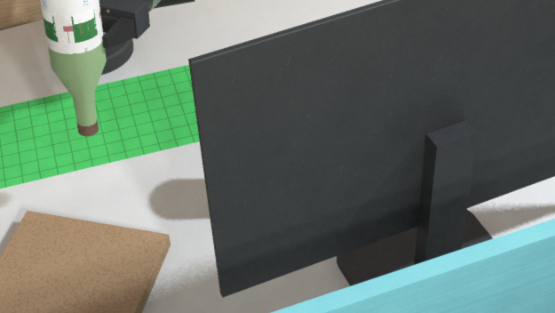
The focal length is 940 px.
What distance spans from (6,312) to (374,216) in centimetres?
51.9

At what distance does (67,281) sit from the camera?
130.9 centimetres

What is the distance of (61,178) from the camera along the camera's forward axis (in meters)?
1.493

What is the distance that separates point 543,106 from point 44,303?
2.326 ft

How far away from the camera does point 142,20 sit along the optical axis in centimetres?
130.9

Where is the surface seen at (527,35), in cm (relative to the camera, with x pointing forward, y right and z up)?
(108.6, 28.4, 13.8)

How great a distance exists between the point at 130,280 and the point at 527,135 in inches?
22.30

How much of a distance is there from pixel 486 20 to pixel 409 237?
1.372 ft

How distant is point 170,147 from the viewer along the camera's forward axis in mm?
1533

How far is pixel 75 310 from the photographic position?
127.2 cm

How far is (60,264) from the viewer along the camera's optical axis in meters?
1.332

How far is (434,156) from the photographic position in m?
1.121

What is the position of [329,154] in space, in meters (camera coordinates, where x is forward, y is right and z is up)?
(1.079, 0.059, 0.003)

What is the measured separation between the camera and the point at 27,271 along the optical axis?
1.325 m

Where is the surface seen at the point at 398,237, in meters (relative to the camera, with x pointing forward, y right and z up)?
(1.363, 0.174, -0.117)

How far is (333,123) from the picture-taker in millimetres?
1048
